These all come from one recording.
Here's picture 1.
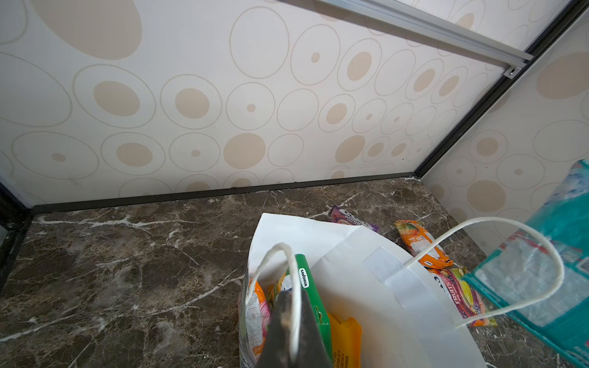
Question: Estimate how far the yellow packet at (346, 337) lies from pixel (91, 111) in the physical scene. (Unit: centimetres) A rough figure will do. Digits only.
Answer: 50

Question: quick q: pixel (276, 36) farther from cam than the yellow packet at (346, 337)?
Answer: Yes.

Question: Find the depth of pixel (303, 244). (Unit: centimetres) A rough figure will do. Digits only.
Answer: 26

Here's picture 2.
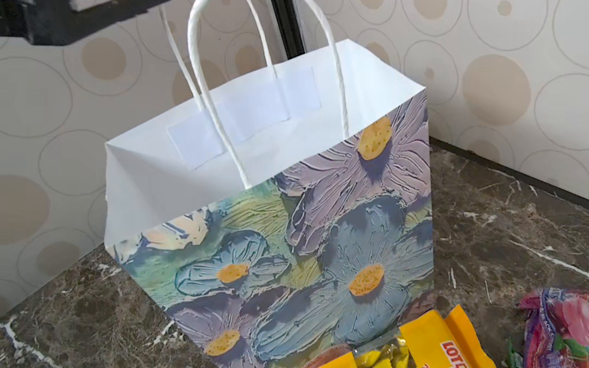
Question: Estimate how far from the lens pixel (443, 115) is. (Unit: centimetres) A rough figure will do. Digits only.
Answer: 59

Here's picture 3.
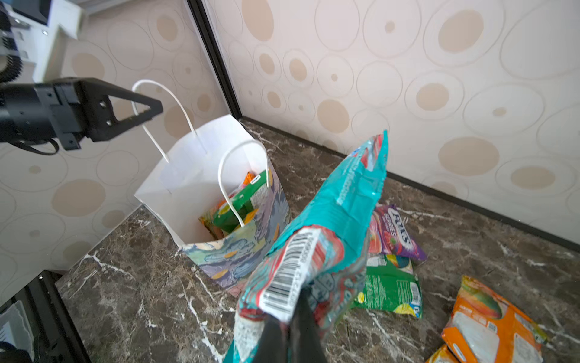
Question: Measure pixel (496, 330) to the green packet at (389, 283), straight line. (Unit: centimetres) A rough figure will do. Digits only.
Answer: 16

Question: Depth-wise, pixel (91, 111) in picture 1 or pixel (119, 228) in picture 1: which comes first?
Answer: pixel (91, 111) in picture 1

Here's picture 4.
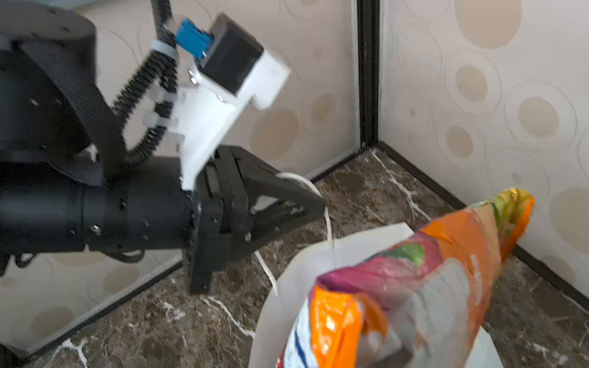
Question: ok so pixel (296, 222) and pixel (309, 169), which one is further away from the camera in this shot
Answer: pixel (309, 169)

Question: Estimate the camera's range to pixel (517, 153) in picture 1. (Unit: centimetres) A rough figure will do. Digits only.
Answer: 64

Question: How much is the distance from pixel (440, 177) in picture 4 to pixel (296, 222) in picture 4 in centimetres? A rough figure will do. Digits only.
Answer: 53

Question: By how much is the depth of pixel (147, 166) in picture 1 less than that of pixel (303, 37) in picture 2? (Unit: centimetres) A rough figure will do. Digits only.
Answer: 34

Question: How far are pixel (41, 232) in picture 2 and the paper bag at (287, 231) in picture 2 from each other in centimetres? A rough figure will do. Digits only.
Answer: 56

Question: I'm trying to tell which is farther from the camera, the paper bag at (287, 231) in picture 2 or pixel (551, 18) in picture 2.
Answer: pixel (551, 18) in picture 2

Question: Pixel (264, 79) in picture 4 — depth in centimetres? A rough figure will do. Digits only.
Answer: 23

